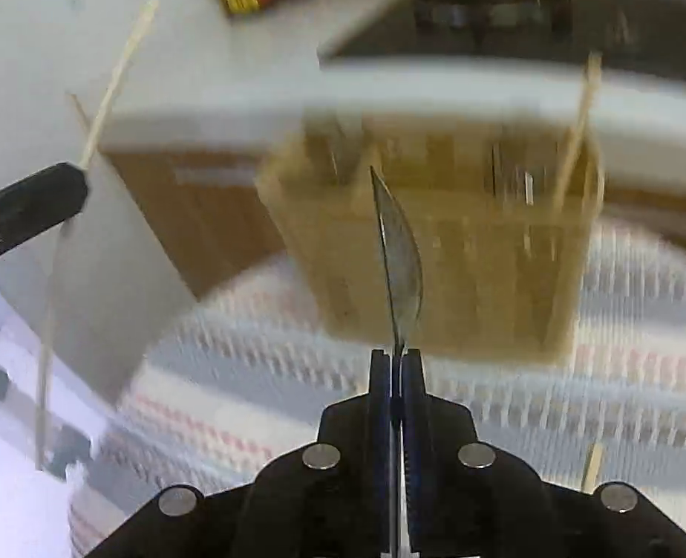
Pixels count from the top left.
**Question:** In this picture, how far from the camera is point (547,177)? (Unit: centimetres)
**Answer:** About 24.0 centimetres from the camera.

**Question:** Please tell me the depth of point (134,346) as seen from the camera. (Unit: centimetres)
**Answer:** That's 70.4 centimetres.

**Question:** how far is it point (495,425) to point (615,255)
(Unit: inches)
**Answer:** 7.0 inches or so.

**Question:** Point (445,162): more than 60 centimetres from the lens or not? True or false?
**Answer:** False.

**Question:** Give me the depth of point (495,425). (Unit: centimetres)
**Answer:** 27.1 centimetres from the camera.

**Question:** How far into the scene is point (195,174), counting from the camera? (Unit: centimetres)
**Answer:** Close to 53.5 centimetres.

